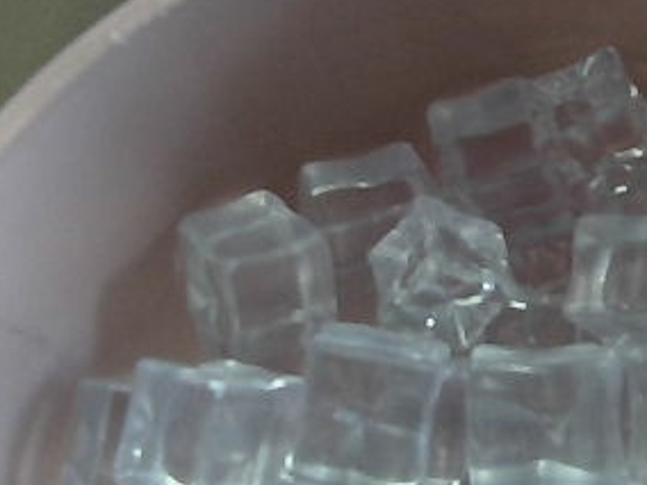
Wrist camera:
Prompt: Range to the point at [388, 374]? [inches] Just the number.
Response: 6.9

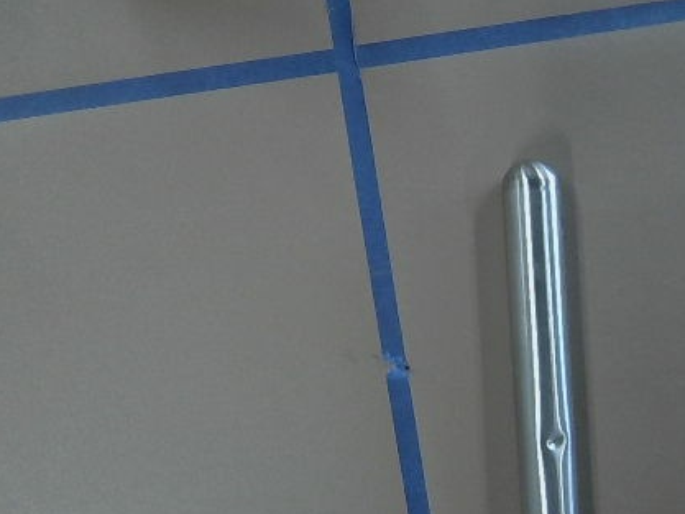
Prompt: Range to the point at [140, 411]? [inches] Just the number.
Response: 13.3

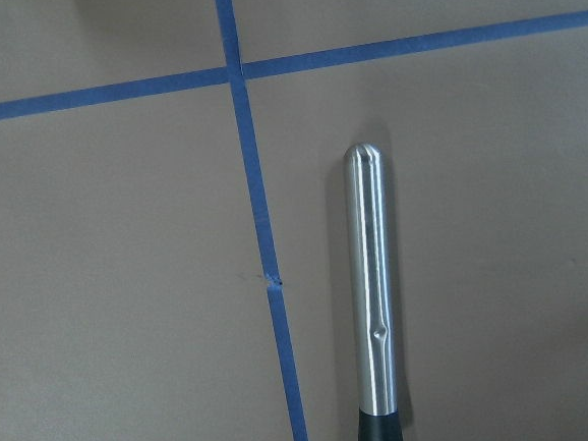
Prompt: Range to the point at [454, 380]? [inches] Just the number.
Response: 13.1

